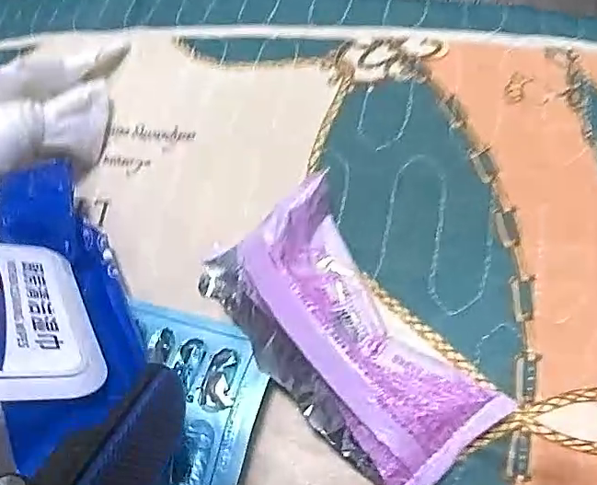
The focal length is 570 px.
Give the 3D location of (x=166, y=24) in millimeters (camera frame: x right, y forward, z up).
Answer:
(-75, 287, 116)

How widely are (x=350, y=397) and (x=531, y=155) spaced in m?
0.12

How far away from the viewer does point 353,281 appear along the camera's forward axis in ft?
0.66

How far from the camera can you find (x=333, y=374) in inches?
6.48

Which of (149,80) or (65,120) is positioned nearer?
(65,120)

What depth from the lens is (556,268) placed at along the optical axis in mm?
183

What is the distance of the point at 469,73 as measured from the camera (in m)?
0.23

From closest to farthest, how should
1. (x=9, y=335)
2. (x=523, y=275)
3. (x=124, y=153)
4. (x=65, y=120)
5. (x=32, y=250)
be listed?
1. (x=9, y=335)
2. (x=523, y=275)
3. (x=32, y=250)
4. (x=65, y=120)
5. (x=124, y=153)

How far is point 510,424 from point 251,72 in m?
0.19

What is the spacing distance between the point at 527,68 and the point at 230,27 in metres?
0.15

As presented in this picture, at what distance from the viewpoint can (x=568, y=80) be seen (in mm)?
214

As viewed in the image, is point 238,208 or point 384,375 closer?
point 384,375

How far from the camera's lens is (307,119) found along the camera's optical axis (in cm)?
23.8

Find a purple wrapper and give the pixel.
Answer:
(362,341)

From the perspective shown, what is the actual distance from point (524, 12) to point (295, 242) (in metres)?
0.16

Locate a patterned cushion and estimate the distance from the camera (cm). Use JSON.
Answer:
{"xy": [582, 185], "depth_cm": 19.3}

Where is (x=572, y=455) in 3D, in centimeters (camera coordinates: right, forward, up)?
(8.3, 15.4, -6.9)

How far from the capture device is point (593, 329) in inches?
6.69

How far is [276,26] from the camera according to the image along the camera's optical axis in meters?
0.27

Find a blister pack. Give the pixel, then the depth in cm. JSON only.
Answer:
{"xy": [206, 424], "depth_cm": 17.8}
